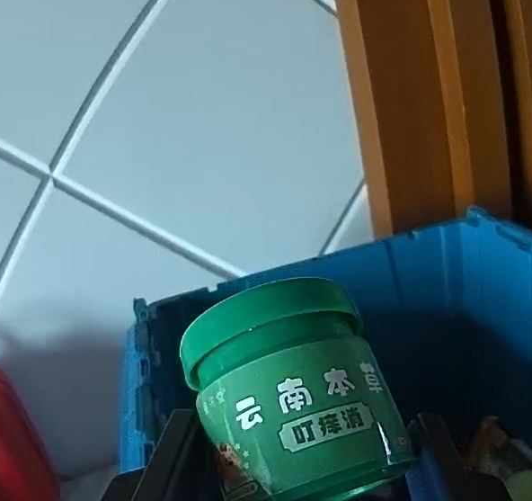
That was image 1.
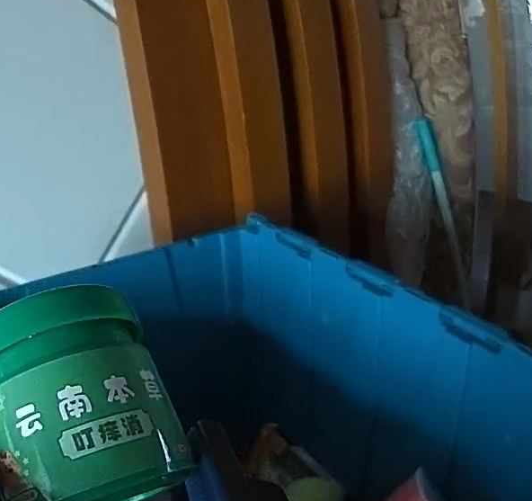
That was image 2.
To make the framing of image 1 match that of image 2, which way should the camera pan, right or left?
Right
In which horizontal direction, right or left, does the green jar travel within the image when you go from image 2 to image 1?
Right
